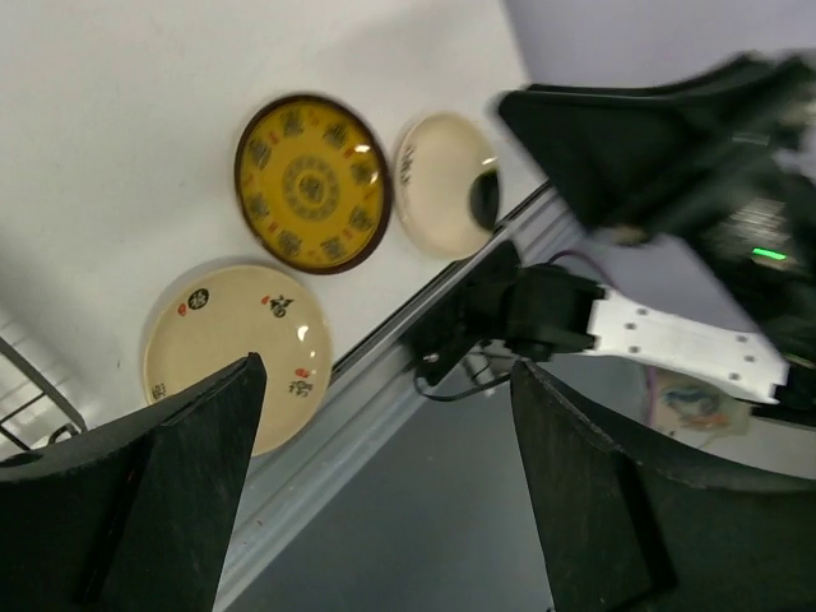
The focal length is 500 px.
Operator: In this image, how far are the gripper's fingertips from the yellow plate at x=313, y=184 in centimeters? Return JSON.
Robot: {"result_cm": 31.2}
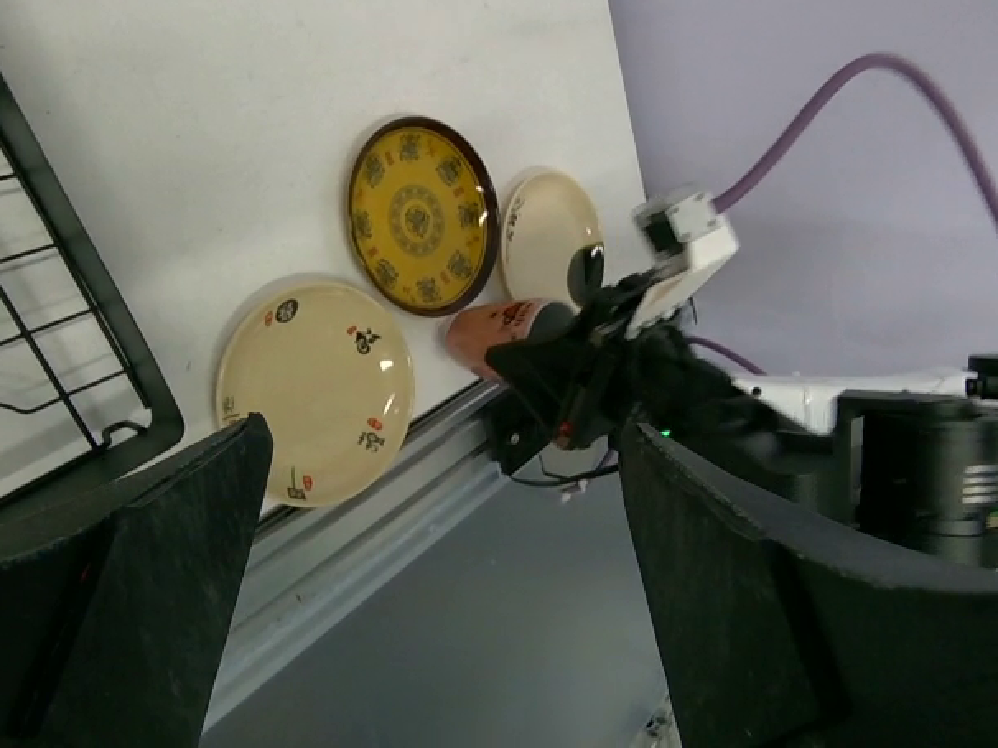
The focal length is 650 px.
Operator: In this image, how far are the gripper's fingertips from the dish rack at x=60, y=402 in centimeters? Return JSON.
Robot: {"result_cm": 28.3}
